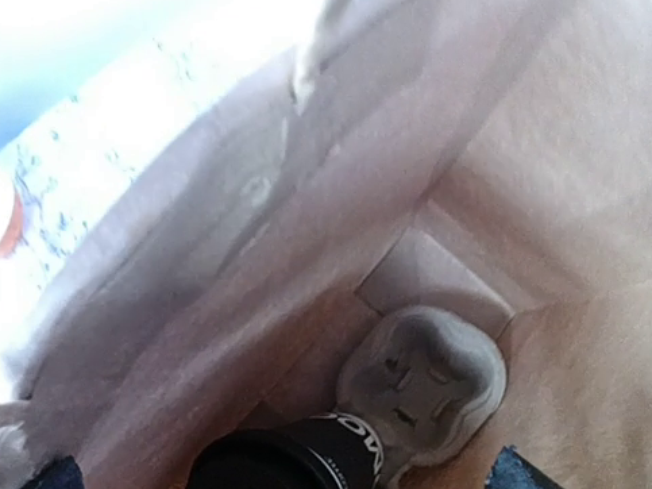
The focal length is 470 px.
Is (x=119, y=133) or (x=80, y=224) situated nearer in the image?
(x=80, y=224)

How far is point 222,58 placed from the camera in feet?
1.616

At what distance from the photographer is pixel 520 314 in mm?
358

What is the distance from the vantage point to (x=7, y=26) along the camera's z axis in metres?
0.405

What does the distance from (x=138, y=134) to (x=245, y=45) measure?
0.524 feet

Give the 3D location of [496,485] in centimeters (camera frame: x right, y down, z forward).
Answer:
(4.0, 5.5, 9.3)

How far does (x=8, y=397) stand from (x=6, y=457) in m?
0.015

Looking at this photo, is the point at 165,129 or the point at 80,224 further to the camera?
the point at 165,129

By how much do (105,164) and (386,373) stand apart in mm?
351

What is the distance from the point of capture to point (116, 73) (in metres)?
0.498

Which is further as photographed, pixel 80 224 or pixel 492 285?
pixel 80 224

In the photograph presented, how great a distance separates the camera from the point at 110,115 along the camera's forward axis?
47.4 cm

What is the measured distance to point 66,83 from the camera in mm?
518

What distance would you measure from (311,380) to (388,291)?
0.094 metres

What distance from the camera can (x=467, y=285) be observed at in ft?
1.225

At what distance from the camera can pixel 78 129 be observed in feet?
1.543

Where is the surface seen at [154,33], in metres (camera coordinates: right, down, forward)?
(-0.210, -0.268, 0.518)
